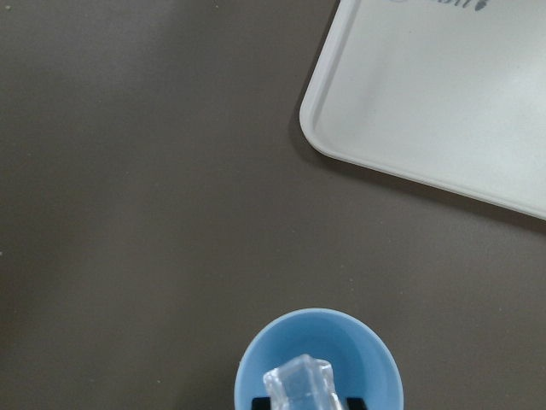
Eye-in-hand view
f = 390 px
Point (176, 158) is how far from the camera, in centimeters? Approximately 31.0 centimeters.
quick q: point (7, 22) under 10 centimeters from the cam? No
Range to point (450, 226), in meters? Its depth is about 0.280 meters.
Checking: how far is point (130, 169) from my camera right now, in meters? Close to 0.310 meters.
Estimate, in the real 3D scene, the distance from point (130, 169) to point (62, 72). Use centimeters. approx 11.6 centimeters
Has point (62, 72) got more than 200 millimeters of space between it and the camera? Yes
